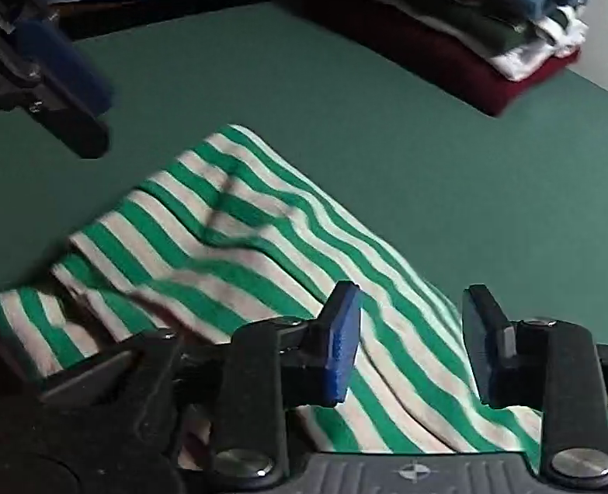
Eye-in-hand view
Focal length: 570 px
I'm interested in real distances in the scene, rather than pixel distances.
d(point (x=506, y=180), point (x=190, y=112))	0.252 m
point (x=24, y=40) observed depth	0.185 m
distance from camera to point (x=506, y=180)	0.432 m
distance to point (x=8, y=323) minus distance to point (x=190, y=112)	-0.221 m
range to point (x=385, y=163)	0.422 m
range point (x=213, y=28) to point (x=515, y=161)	0.321 m
